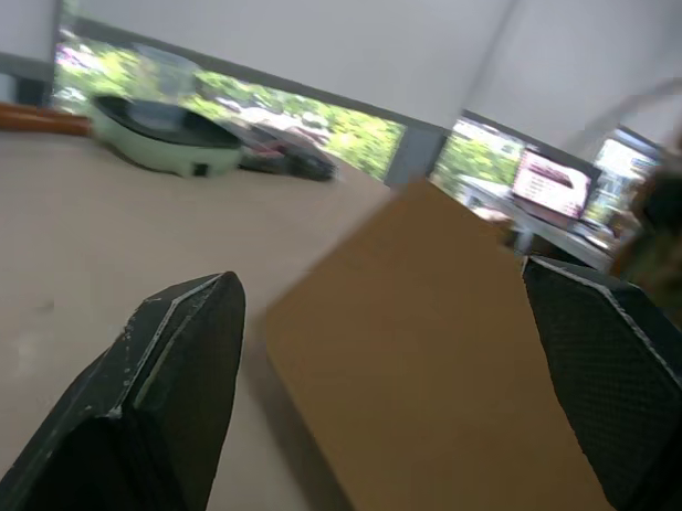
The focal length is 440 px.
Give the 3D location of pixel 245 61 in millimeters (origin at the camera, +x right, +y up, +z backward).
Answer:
(-196, 401, -894)

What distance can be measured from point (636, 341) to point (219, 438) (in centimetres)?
7.0

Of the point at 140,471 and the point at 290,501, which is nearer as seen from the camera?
the point at 140,471

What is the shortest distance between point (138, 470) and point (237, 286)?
45 millimetres

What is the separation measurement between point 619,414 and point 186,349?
0.067 metres

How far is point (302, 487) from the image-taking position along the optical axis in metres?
0.221

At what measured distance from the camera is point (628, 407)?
2.59 inches

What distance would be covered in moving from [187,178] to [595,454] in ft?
1.801

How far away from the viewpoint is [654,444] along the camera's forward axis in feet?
0.200

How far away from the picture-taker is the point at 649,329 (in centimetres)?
6.4

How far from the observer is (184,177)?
548 millimetres

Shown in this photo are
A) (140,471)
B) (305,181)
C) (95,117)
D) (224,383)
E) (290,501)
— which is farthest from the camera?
(305,181)

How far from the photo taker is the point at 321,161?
2.407 feet

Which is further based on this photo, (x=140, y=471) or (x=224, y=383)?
(x=224, y=383)

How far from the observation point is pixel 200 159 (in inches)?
21.54

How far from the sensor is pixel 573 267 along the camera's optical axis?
0.287ft

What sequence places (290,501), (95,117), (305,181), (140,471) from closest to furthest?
(140,471), (290,501), (95,117), (305,181)

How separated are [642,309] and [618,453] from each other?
2.3 cm

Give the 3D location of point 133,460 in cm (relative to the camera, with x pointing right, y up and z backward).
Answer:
(-2.7, -2.7, -5.7)

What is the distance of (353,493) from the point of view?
0.196m

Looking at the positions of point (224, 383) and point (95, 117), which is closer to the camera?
point (224, 383)

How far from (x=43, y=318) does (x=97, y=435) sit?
25.2 cm

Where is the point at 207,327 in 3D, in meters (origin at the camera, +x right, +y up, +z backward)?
(-0.023, -0.012, -0.073)
